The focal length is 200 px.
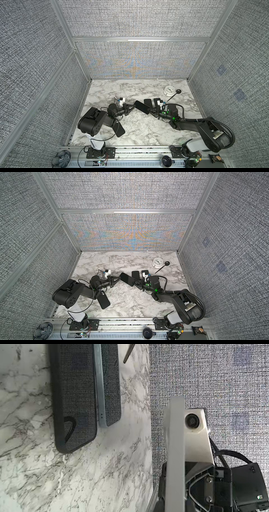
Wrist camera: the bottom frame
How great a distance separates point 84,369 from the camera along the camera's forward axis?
0.252 m

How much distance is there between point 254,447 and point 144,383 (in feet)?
1.551

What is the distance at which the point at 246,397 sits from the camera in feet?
2.188

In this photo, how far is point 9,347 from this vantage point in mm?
167

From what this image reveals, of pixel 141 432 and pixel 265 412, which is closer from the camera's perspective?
pixel 141 432

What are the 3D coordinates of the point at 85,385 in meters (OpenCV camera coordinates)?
(-0.060, -0.051, 0.256)

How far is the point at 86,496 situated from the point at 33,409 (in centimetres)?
14.0

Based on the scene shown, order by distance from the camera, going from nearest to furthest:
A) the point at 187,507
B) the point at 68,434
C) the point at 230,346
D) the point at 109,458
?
the point at 187,507
the point at 68,434
the point at 109,458
the point at 230,346

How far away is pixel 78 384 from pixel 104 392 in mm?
69

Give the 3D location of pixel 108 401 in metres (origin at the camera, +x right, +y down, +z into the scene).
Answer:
(-0.039, -0.040, 0.323)

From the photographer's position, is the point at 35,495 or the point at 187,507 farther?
the point at 35,495

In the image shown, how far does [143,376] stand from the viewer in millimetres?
594

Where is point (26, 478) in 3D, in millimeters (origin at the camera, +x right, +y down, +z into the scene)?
(-89, 38, 191)

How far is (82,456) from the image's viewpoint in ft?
0.910

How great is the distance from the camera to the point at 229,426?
2.294ft

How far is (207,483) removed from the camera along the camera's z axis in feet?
0.774

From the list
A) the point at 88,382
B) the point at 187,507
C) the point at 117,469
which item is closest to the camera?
the point at 187,507

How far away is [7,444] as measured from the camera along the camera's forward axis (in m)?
0.172

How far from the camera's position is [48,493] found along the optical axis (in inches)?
8.60

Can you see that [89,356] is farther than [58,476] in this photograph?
Yes

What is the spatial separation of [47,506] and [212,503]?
17.8cm

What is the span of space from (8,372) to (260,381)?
2.456ft
